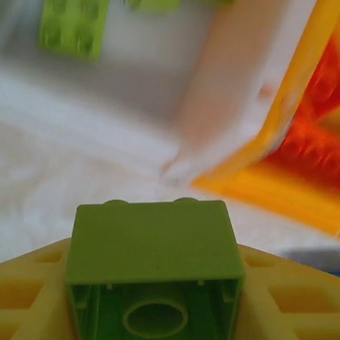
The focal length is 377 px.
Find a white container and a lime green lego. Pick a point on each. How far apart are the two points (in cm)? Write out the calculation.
White container: at (140, 95), depth ≈ 21.8 cm
Lime green lego: at (152, 242), depth ≈ 7.5 cm
Difference across the image ≈ 4.0 cm
Depth difference = 21.8 − 7.5 = 14.3 cm
Total distance = √(difference across the image² + depth difference²) = √(4.0² + 14.3²) = 14.8 cm
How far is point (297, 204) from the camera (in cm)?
20.4
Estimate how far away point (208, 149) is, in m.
0.17
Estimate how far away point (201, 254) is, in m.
0.07
